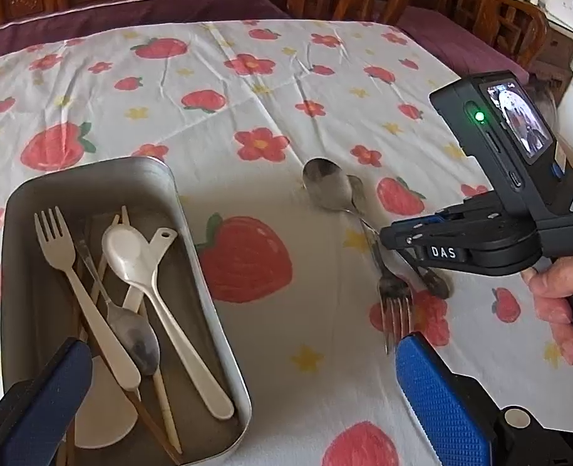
Operator: Say the depth of the spot at pixel (x=270, y=100). I need it in centimeters. Return JSON.
Robot: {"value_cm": 42.9}
Operator: Say the depth of the spot at pixel (x=557, y=166). I need it in centimeters. Return JSON.
Robot: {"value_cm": 17.0}
Operator: Say the depth of the spot at pixel (x=205, y=265). I need it in centimeters. Return JSON.
Robot: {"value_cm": 27.5}
Operator: Say the depth of the spot at pixel (x=299, y=226). I need it in centimeters. Return JSON.
Robot: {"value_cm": 31.3}
